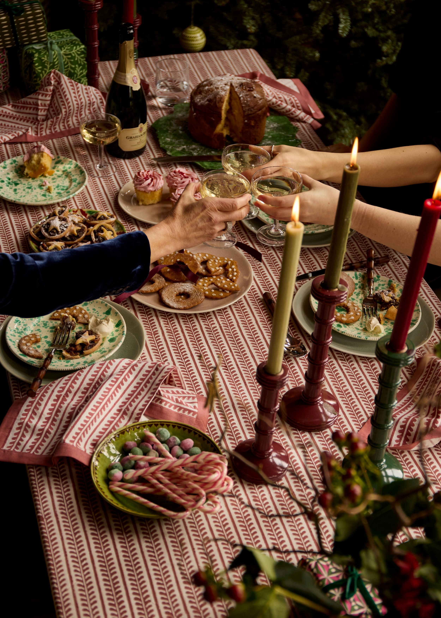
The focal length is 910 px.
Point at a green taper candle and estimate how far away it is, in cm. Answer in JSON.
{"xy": [284, 291], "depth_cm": 104.6}
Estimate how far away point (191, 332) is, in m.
1.541
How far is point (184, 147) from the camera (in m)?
2.034
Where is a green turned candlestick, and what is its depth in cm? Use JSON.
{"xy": [387, 407], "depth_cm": 110.4}
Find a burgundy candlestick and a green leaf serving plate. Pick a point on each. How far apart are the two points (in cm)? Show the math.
Burgundy candlestick: at (313, 394), depth ~ 132.6 cm
Green leaf serving plate: at (189, 145), depth ~ 204.3 cm
Offset across the image ~ 53.4 cm
Depth offset = 204.3 - 132.6 = 71.7 cm
Distance = sqrt(offset across the image**2 + depth offset**2) = sqrt(53.4**2 + 71.7**2) = 89.4 cm
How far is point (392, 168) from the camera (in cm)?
190.8
